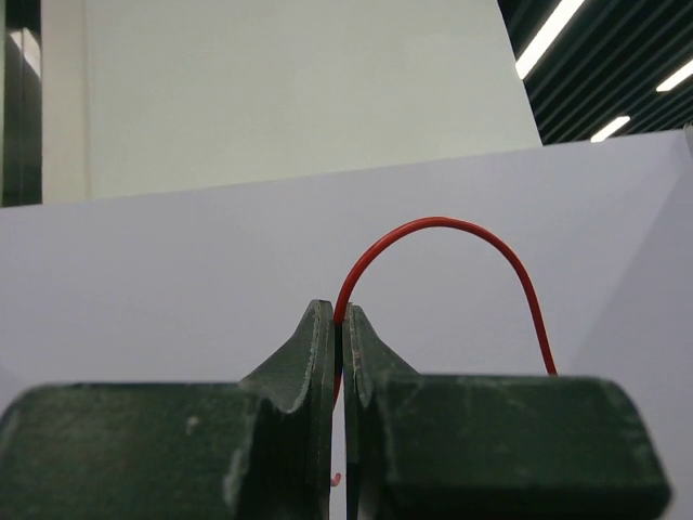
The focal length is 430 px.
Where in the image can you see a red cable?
(444, 223)

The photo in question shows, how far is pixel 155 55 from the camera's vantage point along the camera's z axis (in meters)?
0.68

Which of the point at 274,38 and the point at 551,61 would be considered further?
the point at 551,61

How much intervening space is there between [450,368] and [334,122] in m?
0.39

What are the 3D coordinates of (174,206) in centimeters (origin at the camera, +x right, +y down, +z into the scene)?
(-21.6, -7.0, 52.9)

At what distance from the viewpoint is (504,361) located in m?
0.52

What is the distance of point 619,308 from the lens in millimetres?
540

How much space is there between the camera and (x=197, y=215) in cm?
52.8

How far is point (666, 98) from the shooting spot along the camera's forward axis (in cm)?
214.8

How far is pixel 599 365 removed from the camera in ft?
1.74

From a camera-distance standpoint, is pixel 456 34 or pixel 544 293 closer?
pixel 544 293

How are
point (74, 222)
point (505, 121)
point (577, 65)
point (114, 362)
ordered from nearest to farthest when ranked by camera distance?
point (114, 362) → point (74, 222) → point (505, 121) → point (577, 65)

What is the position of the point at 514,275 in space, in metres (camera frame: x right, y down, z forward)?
(0.212, 0.017, 0.538)

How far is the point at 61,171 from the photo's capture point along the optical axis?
63.3cm

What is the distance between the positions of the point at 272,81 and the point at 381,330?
16.50 inches

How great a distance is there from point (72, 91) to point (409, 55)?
0.54 meters

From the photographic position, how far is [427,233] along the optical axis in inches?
21.20

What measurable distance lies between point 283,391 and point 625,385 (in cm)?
59.5
